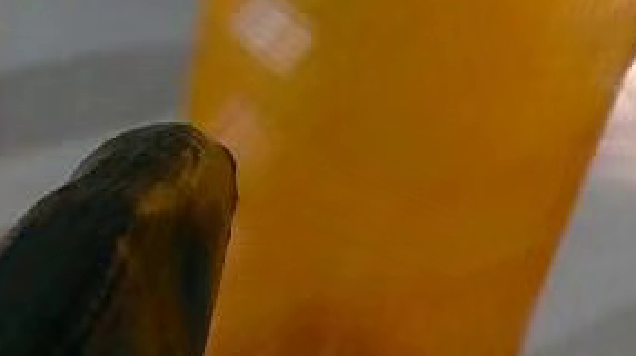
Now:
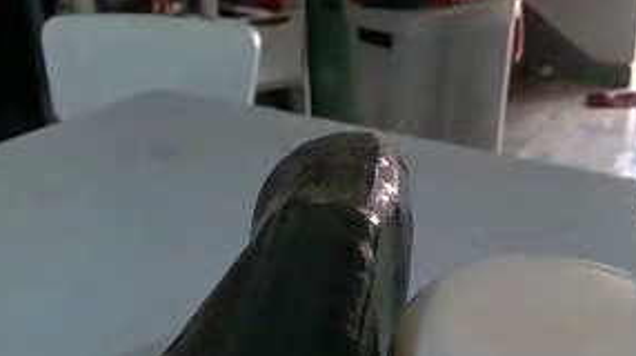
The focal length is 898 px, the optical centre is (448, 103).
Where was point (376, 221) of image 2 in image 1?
on the gripper
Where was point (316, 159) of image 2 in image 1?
on the gripper
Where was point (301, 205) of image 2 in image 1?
on the gripper
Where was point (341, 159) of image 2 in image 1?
on the gripper
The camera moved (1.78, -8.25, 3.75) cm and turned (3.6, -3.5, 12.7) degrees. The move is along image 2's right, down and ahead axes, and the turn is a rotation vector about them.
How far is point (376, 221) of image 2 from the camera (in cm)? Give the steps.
Match in image 1: it moves with the camera, so can't triangulate
Depth by eye ≈ 7.6 cm
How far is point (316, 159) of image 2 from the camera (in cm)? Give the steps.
Match in image 1: it moves with the camera, so can't triangulate
Depth by eye ≈ 8.8 cm
